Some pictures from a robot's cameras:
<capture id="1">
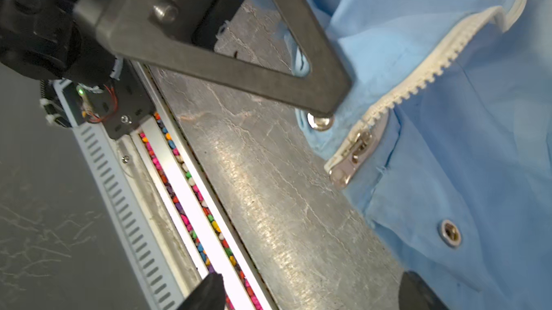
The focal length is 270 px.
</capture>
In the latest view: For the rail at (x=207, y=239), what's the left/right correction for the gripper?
left by 12.6 centimetres
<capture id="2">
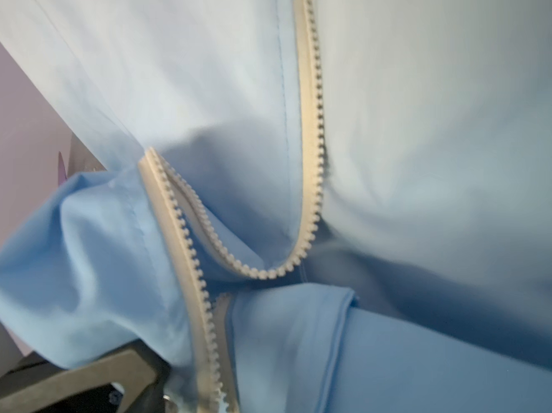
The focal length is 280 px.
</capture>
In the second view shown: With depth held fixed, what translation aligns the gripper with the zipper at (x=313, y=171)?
right by 2.5 centimetres; up by 6.2 centimetres
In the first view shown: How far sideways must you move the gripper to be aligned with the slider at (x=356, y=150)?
right by 2.0 centimetres
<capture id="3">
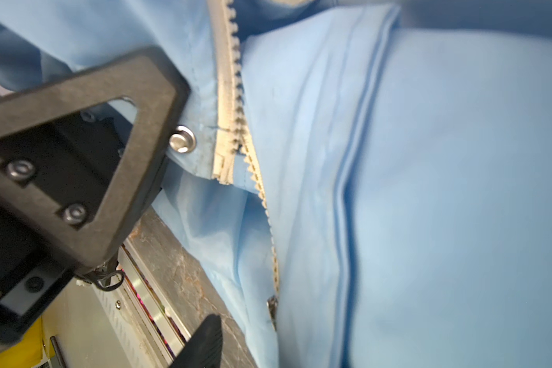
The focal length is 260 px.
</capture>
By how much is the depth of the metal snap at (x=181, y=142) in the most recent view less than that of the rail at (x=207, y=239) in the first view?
25.2 centimetres
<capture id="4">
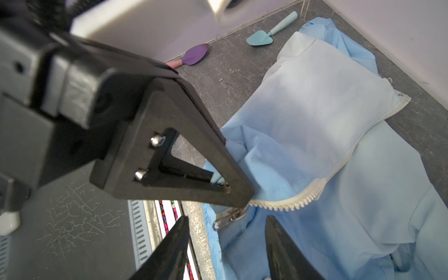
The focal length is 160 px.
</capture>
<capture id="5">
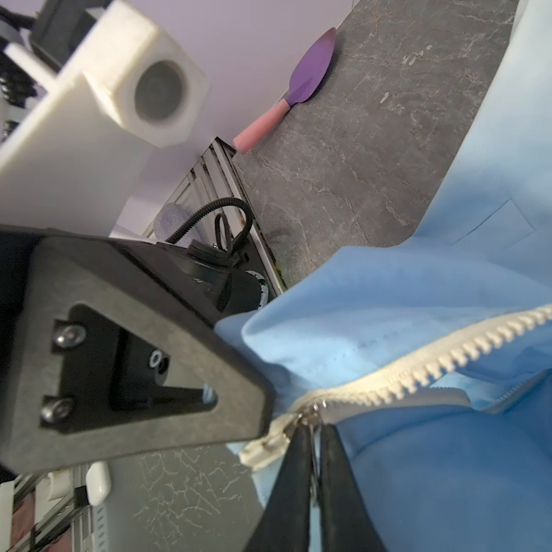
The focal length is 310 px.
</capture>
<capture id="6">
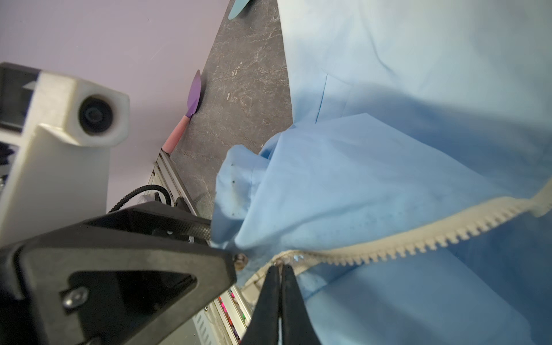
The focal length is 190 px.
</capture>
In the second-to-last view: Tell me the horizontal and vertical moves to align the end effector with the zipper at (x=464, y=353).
right by 4.3 centimetres; up by 2.8 centimetres
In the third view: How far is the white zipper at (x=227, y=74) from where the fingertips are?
8.2 centimetres
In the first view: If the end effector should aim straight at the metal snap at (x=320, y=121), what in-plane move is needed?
right by 0.5 centimetres; up by 4.6 centimetres
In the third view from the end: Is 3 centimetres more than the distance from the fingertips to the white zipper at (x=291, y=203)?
no
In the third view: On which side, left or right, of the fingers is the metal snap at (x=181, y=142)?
left
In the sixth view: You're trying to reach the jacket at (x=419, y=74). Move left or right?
right
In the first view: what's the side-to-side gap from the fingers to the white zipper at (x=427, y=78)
right by 4.3 centimetres
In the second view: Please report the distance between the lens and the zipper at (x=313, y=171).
10.1 centimetres
